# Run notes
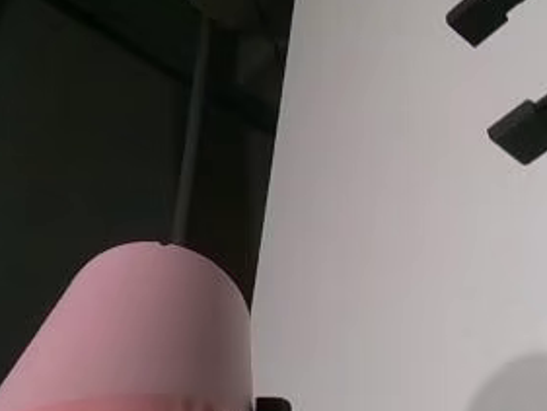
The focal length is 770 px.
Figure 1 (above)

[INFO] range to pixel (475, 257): 0.42m.
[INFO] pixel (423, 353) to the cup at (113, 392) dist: 0.31m.
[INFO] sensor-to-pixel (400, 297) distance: 0.45m.
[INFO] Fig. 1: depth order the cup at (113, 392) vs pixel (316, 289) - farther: Pixel (316, 289).
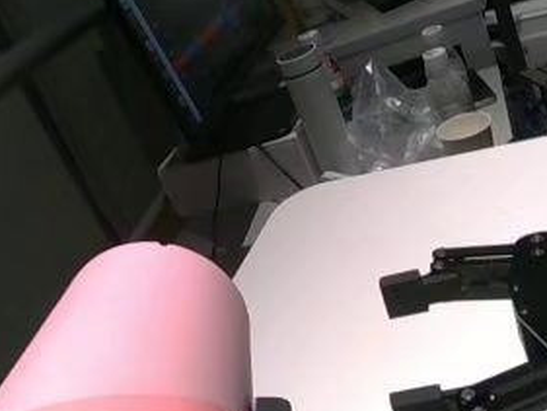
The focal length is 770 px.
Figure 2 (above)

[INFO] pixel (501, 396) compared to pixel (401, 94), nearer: Pixel (501, 396).
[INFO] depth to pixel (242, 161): 1.24m.
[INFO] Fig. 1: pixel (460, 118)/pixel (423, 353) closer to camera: Pixel (423, 353).
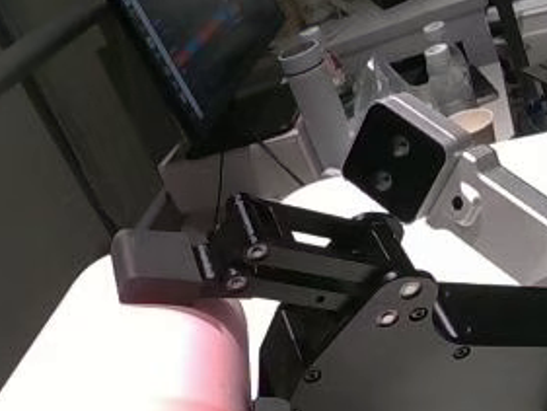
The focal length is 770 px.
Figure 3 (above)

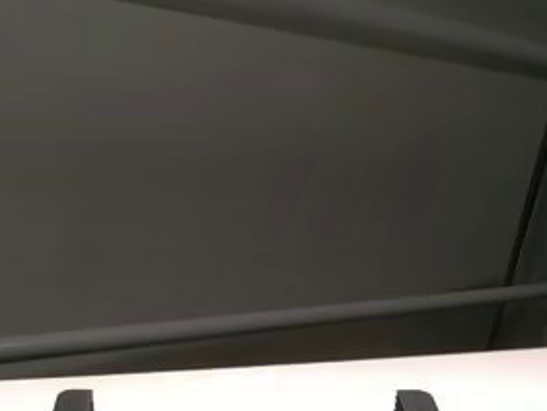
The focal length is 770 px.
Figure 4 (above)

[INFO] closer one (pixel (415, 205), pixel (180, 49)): Pixel (180, 49).
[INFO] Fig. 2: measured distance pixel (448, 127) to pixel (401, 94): 0.13m.
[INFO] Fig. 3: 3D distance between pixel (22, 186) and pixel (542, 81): 0.91m.
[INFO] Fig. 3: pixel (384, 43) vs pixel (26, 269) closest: Pixel (26, 269).
